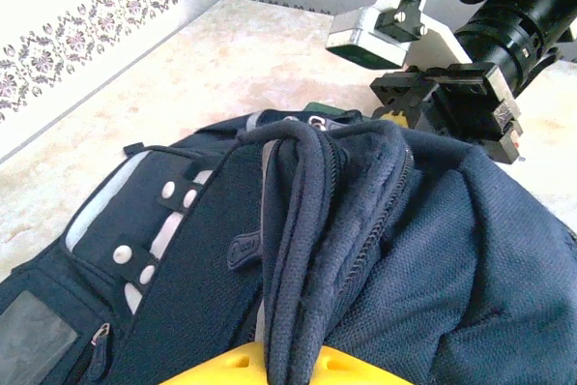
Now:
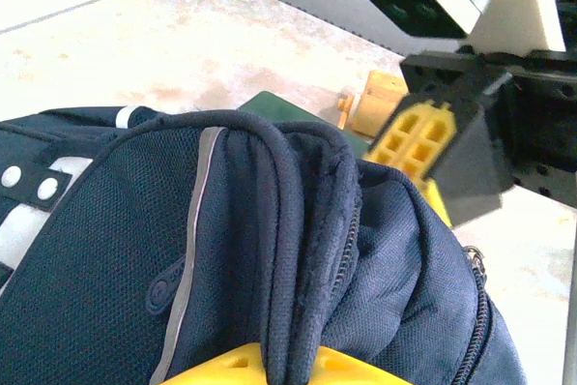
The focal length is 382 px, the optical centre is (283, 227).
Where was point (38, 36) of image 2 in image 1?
[110, 97]
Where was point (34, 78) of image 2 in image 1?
[117, 135]
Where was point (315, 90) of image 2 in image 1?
[357, 89]
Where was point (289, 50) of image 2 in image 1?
[323, 56]
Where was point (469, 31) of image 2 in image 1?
moved
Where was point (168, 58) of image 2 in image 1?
[219, 90]
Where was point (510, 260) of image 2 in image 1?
out of view
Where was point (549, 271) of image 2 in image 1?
out of view
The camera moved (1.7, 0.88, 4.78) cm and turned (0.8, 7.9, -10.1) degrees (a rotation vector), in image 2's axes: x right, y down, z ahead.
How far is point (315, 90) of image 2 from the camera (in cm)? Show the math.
Match in image 1: (357, 89)
Lens distortion: small
Corrected for the turn = (357, 89) rotated by (-0.8, -7.9, 10.1) degrees = (325, 108)
Parallax in y = 108 - 90 = 18 px
Pixels from centre = 108 - 227 = -119 px
Depth = (focal length * move down - pixels from centre * move ahead) / parallax = (382 * 0.88 - (-119) * 4.78) / 18 = (336.16 - (-568.82)) / 18 = 904.98 / 18 = 50.3 cm
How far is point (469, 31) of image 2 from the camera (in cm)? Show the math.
Match in image 1: it moved, so can't triangulate
Estimated depth ~ 16.3 cm
